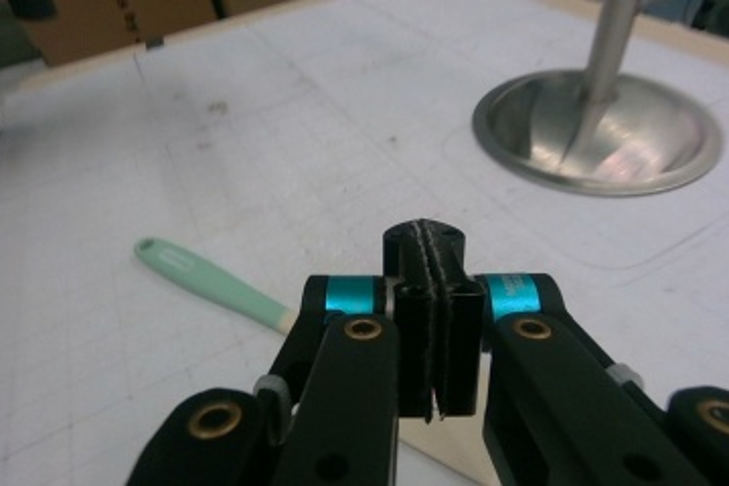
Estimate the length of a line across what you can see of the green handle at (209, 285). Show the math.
Physical span ≈ 1.6 cm
Opposite edges: (204, 296), (219, 268)
Apparent span = √((219 − 204)² + (296 − 268)²) = 32 px
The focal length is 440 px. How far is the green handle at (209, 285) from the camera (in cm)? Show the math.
Depth = focal length × physical span ÷ apparent span = 440 × 1.6 ÷ 32 = 22.0 cm
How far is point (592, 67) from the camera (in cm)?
26.3
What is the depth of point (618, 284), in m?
0.194
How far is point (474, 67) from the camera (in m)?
0.358
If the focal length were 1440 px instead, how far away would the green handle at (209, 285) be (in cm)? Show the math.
Depth = focal length × physical span ÷ apparent span = 1440 × 1.6 ÷ 32 = 72.0 cm
